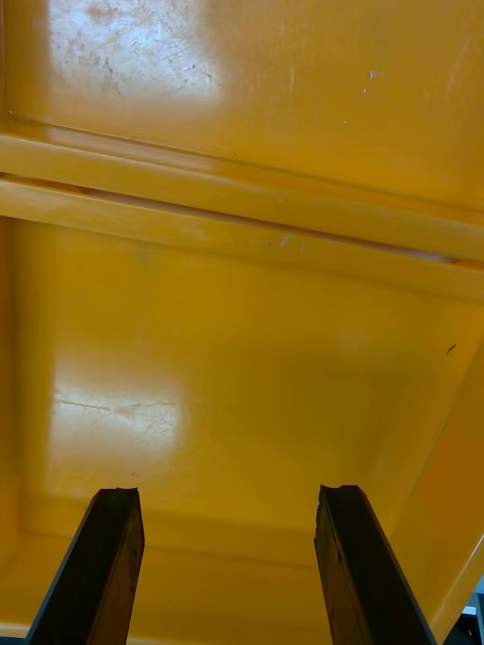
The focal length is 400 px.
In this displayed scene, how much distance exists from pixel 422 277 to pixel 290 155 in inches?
3.82

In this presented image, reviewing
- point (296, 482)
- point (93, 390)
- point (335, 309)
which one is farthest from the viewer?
point (296, 482)

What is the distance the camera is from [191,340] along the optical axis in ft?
0.846

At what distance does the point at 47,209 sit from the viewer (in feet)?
0.542

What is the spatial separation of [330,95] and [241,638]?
36.7 cm

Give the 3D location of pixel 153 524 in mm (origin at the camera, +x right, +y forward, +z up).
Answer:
(-63, 317, -171)

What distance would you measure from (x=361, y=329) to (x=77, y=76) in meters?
0.217

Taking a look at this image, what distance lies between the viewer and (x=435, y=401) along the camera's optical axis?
0.275 meters

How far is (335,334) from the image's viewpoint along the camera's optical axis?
0.257m

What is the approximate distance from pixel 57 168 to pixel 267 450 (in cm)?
22.9

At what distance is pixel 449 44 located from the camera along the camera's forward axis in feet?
0.646

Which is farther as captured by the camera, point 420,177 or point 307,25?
point 420,177

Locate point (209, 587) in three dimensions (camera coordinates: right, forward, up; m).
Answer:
(-0.018, 0.313, -0.219)

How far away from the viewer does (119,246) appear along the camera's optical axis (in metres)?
0.235

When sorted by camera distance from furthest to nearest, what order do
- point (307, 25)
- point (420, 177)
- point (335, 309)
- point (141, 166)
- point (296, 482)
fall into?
point (296, 482)
point (335, 309)
point (420, 177)
point (307, 25)
point (141, 166)

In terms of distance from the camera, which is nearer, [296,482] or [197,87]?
[197,87]

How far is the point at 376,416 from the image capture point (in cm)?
28.0

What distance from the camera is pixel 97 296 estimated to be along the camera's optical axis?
0.810 ft

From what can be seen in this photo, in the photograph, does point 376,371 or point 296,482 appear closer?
point 376,371

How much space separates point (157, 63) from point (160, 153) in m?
0.043

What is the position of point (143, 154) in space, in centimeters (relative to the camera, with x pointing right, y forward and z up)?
(-4.5, 20.2, 8.1)

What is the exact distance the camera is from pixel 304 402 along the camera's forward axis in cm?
27.5

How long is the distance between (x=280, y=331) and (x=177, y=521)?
7.22 inches
